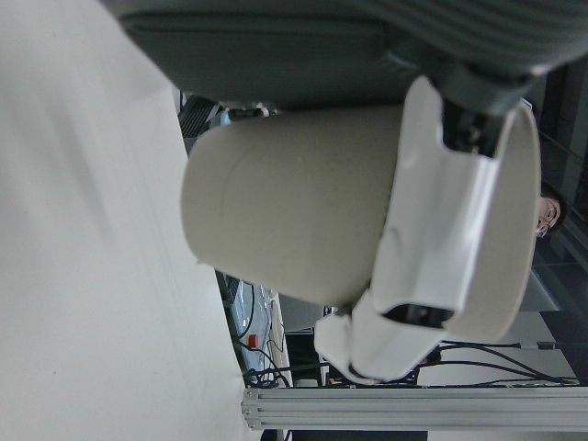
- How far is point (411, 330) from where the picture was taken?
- 0.090 m
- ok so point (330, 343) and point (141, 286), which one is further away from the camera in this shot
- Point (141, 286)
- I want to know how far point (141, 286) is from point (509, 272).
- 0.349 m
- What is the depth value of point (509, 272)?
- 0.096 m
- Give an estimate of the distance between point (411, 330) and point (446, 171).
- 0.035 m
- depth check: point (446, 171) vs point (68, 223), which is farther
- Point (68, 223)
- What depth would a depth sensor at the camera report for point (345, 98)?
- 0.100 m
